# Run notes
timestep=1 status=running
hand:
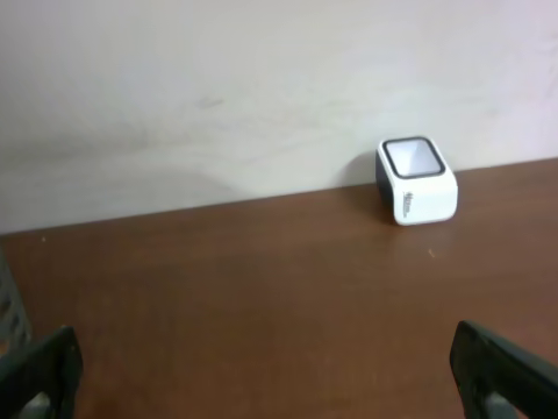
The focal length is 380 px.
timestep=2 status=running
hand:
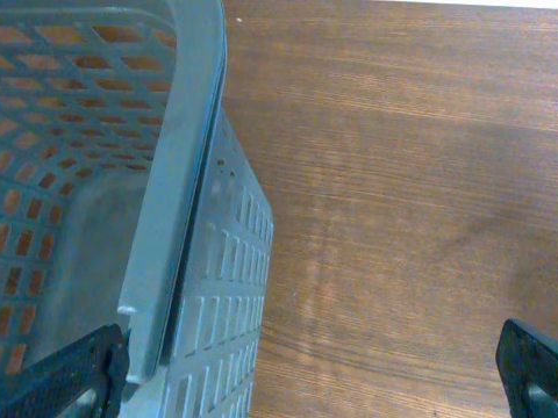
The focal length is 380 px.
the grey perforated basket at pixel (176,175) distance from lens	12 centimetres
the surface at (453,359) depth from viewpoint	34 centimetres
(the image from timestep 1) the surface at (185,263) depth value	52 centimetres
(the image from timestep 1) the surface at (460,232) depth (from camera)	52 centimetres
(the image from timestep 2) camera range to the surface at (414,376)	34 centimetres
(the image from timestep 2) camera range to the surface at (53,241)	41 centimetres
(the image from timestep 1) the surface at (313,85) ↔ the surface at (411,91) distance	16 centimetres
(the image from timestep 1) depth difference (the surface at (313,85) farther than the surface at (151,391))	22 centimetres
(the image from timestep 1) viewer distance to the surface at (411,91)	59 centimetres
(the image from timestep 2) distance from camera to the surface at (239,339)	28 centimetres
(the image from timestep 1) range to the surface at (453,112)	62 centimetres
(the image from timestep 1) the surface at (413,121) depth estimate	62 centimetres
